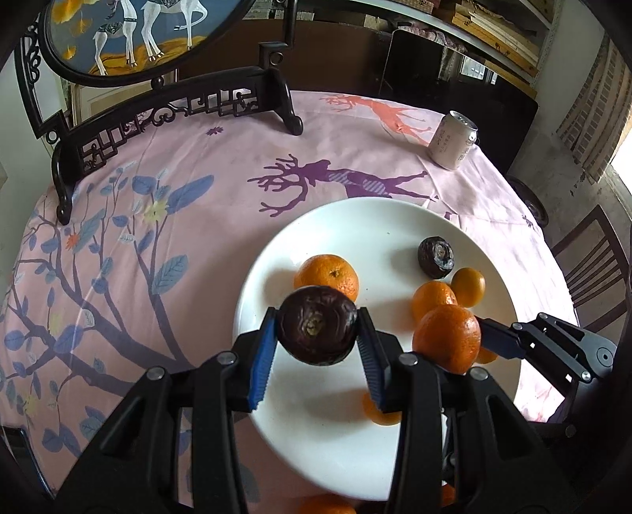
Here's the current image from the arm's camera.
What is the depth value of the spot at pixel (188, 388)? Roughly is fine. -> 0.07 meters.
what is distance between the spot at pixel (461, 145) and the spot at pixel (475, 172)
Roughly is fine. -> 0.09 meters.
Distance of the spot at pixel (461, 145) from the lens? Roughly is fine. -> 0.31 meters.
Determine the distance from the spot at pixel (285, 272) to the spot at pixel (271, 157). Roughly is fine. -> 0.17 meters.
